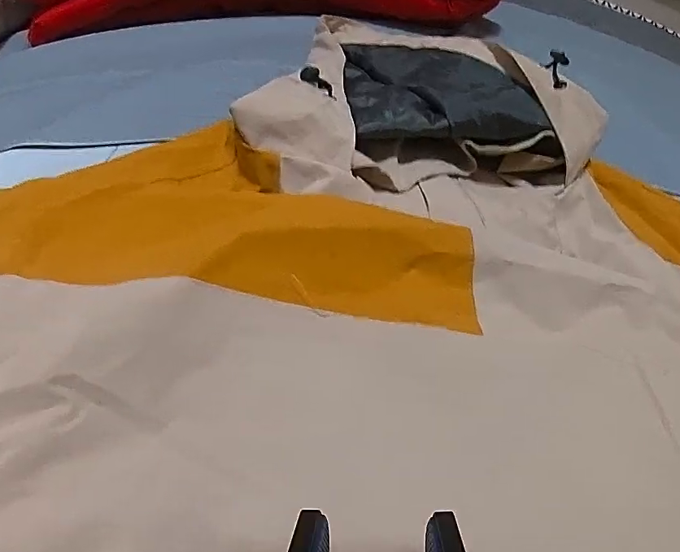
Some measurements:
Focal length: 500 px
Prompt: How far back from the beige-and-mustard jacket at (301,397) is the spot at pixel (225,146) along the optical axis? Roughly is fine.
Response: Around 113 mm.

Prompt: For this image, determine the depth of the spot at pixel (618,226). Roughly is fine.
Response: Around 295 mm.

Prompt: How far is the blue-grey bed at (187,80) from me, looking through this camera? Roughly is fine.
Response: Around 397 mm.

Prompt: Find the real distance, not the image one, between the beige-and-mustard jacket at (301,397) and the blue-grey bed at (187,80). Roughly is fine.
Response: Around 321 mm.

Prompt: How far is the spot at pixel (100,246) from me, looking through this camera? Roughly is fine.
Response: Around 212 mm.

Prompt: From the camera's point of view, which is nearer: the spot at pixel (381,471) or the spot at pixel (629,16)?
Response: The spot at pixel (381,471).

